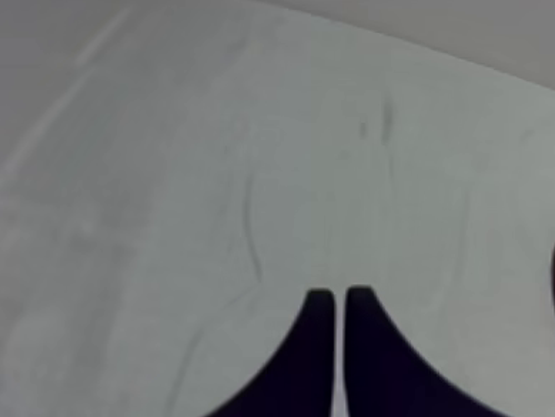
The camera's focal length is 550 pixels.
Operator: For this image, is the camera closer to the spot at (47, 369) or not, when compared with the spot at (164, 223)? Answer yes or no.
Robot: Yes
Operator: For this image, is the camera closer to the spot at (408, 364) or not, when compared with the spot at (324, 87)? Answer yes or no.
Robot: Yes
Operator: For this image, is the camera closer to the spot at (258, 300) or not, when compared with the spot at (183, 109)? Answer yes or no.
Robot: Yes
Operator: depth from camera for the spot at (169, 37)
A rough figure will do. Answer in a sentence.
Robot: It's 54 centimetres away.
